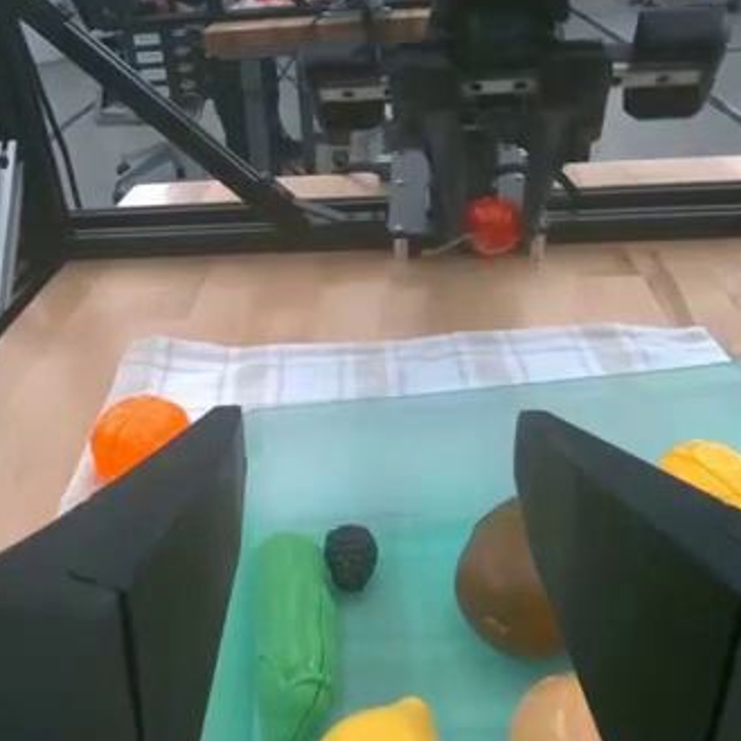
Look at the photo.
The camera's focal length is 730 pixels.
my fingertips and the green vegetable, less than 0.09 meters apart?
no
